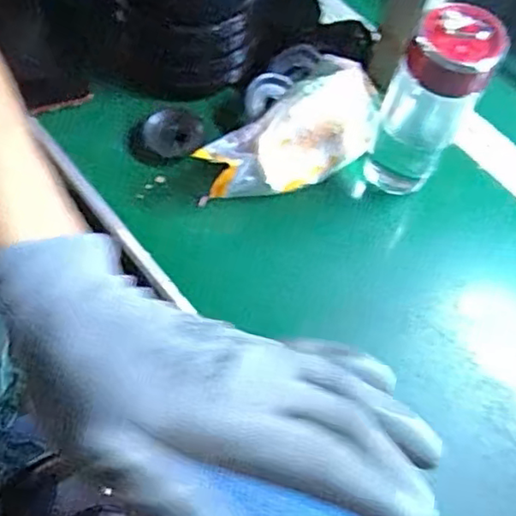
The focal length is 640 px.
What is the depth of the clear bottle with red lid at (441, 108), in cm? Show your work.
Edges: (482, 7), (375, 189)
True span ≈ 18.1 cm
Span in pixels = √((482 - 375)² + (189 - 7)²) = 211 px
Depth = focal length × true span / span in pixels = 640 × 18.1 / 211 = 54.9 cm
